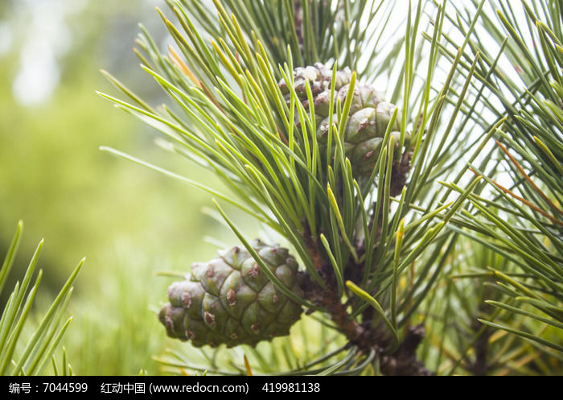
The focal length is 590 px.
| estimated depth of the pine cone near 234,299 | 8.1 inches. |
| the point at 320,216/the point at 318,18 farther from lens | The point at 318,18. |
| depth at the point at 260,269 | 8.3 inches. |
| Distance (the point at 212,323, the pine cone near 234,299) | 0.5 inches. |
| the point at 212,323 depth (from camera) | 8.2 inches. |
